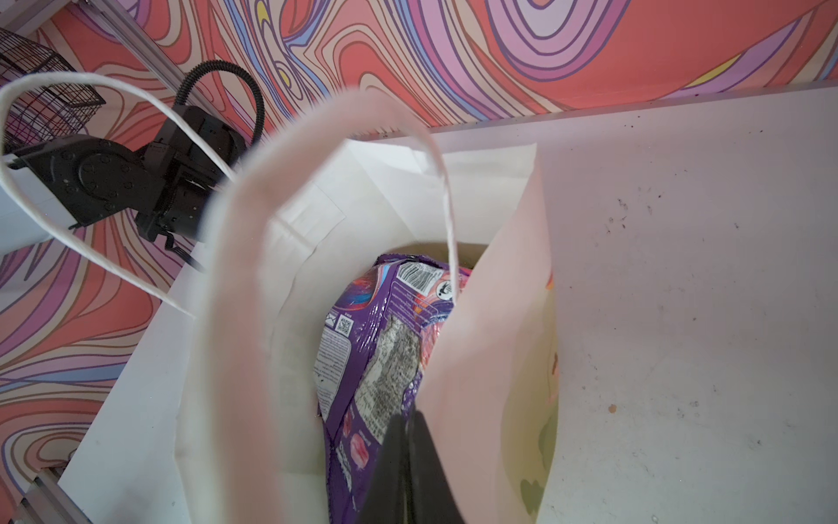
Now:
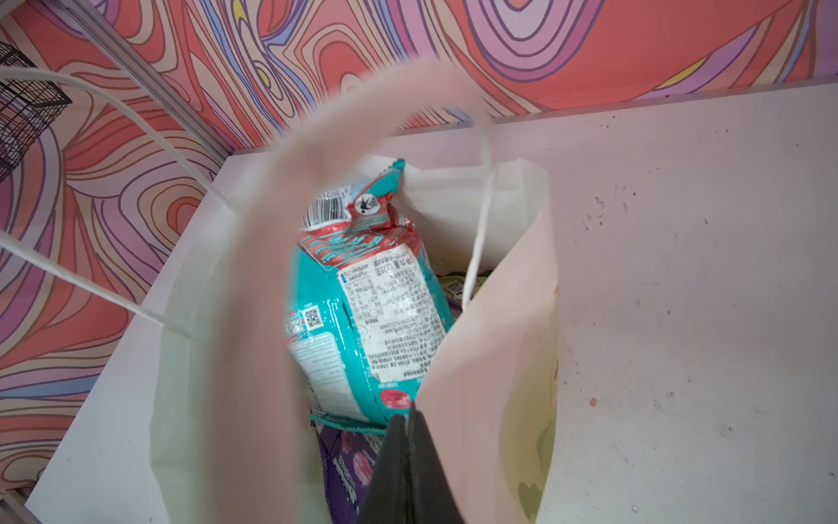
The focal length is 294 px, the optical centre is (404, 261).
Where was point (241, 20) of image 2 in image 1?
[264, 21]
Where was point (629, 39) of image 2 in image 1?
[657, 36]
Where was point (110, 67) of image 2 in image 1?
[140, 68]
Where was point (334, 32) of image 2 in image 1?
[354, 33]
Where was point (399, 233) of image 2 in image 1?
moved
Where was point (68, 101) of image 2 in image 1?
[102, 102]
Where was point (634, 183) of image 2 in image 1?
[659, 185]
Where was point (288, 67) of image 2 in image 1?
[308, 67]
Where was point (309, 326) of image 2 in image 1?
moved
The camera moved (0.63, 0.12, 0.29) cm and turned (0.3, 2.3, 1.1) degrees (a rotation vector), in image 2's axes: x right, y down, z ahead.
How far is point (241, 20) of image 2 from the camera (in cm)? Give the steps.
In image 1: (264, 21)
Lens distortion: small, but non-square pixels can throw off triangulation
Depth: about 50.4 cm
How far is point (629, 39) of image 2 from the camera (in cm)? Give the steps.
In image 1: (657, 36)
Lens distortion: small, but non-square pixels can throw off triangulation
Depth: about 39.3 cm
